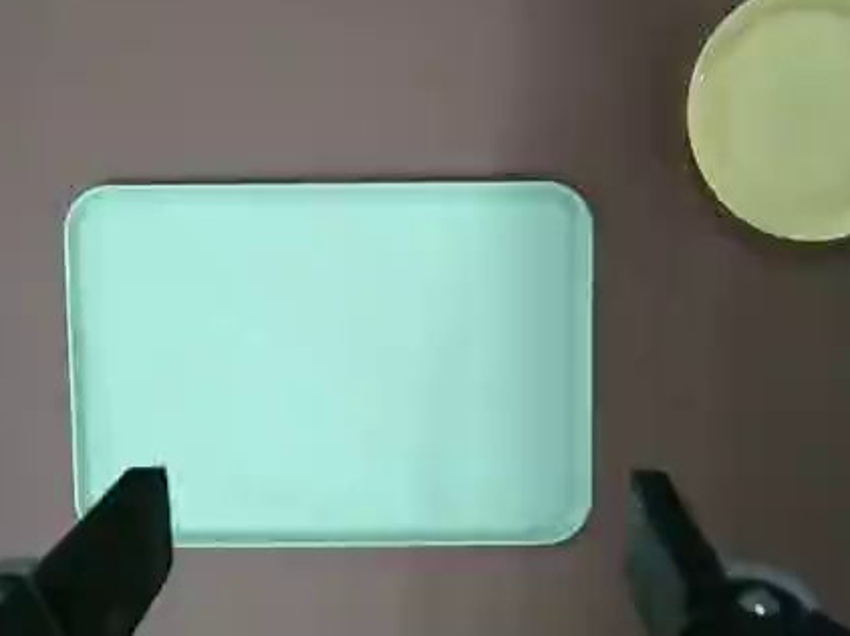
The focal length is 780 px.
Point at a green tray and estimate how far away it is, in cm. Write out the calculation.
Location: (349, 363)
Edges: (72, 366), (591, 362)
Size in pixels = √((591 - 72)² + (366 - 362)²) = 519 px
Real size ≈ 38.5 cm
Distance = focal length × real size / size in pixels = 780 × 38.5 / 519 = 57.9 cm
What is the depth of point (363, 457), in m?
0.581
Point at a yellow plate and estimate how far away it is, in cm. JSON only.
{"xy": [814, 95], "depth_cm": 56.8}
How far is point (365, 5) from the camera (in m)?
0.567
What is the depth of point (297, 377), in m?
0.578
